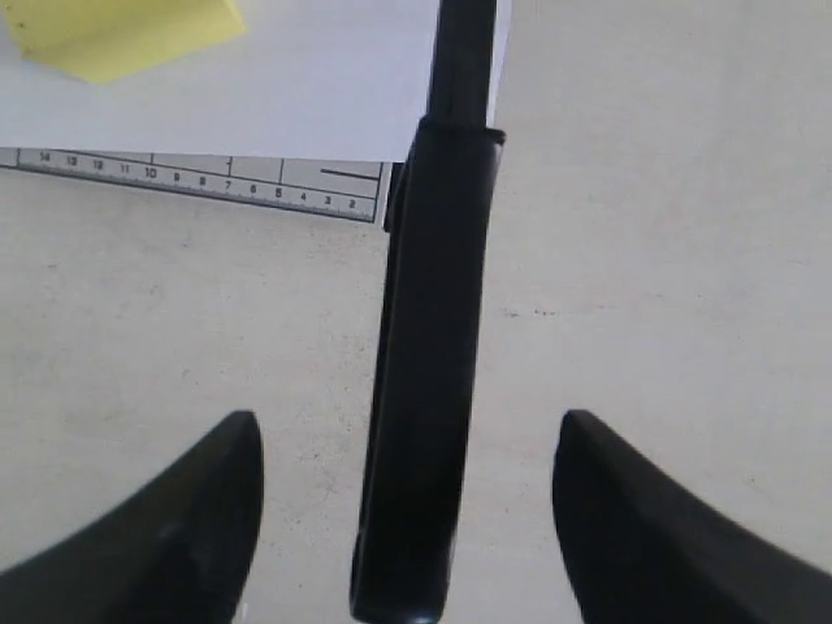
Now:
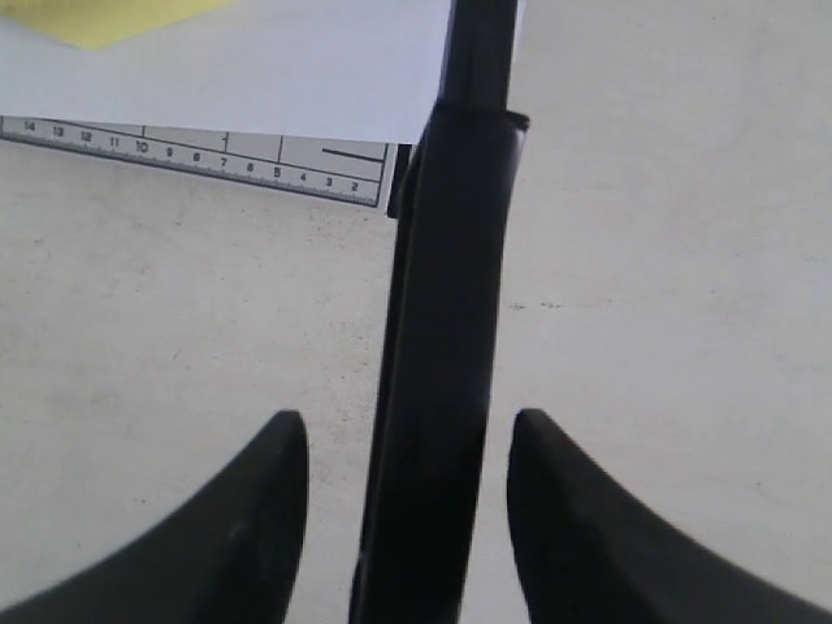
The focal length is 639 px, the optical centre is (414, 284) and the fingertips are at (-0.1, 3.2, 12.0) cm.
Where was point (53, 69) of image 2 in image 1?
[66, 103]
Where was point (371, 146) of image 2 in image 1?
[367, 165]
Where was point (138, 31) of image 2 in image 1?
[145, 65]
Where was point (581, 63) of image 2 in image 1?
[564, 83]
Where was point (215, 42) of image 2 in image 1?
[217, 73]
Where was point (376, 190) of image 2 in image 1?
[372, 206]
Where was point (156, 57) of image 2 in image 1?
[162, 89]
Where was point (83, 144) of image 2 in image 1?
[95, 172]
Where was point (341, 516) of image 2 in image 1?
[347, 524]
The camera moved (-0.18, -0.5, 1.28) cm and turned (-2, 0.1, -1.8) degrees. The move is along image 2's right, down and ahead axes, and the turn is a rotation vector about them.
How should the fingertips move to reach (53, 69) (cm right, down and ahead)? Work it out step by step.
In image 1: (66, 103)
Lens distortion: small
Without the rotation = (66, 103) rotated by (2, -0.1, 1.8) degrees = (67, 67)
Parallax in x = 67 - 53 = 14 px
Pixels from centre = 67 - 414 = -347 px
Depth = (focal length · move right - pixels from centre · move ahead) / parallax = (639 · (-0.18) - (-347) · 1.28) / 14 = (-115.02 - (-444.16)) / 14 = 329.14 / 14 = 23.5 cm
Right of the camera ≈ -13.1 cm
Down from the camera ≈ -7.8 cm
From the fingertips = (right, down, depth) - fingertips = (-13.1, -7.8, 23.5) - (-0.1, 3.2, 12.0) = (-13.0, -11.0, 11.5) cm
Would the fingertips close on that exact spot? no
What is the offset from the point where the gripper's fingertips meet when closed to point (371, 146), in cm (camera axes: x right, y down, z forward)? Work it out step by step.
In image 1: (367, 165)
Lens distortion: small
Without the rotation = (367, 165) rotated by (2, -0.1, 1.8) degrees = (370, 140)
Parallax in y = 140 - 146 = -6 px, too small to triangulate
Depth ≈ 24.9 cm
Right of the camera = (x - centre x) · depth / focal length = (371 - 414) · 24.9 / 639 = -1.7 cm
Down from the camera = (y - centre y) · depth / focal length = (146 - 284) · 24.9 / 639 = -5.4 cm
From the fingertips = (right, down, depth) - fingertips = (-1.7, -5.4, 24.9) - (-0.1, 3.2, 12.0) = (-1.6, -8.6, 12.9) cm
Would the fingertips close on that exact spot? no
